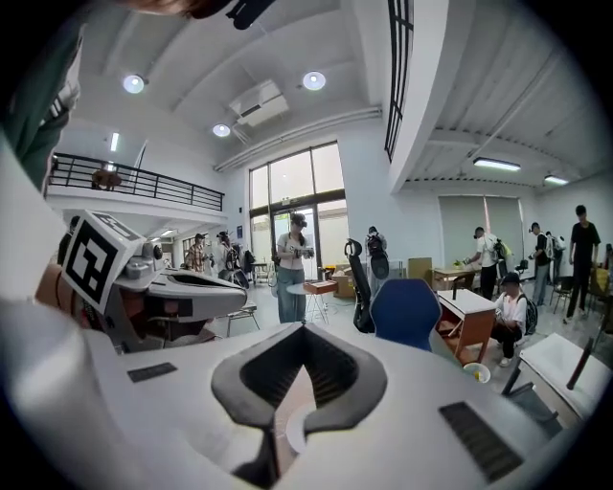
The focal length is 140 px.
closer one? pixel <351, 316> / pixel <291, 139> pixel <351, 316>
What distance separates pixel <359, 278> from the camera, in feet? 3.5
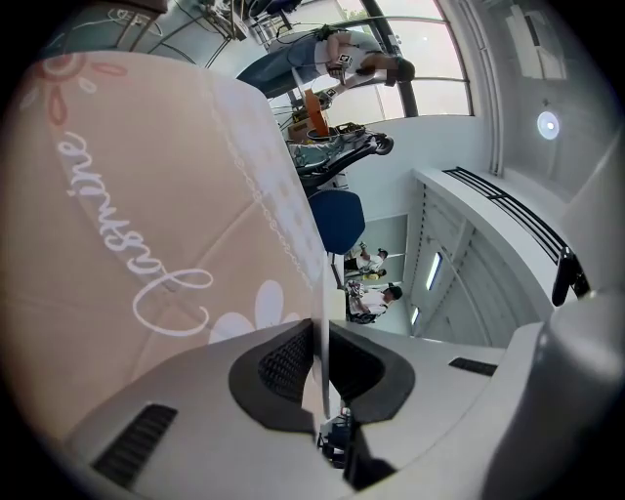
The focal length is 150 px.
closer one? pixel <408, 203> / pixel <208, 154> pixel <208, 154>
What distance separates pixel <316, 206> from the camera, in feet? 2.9
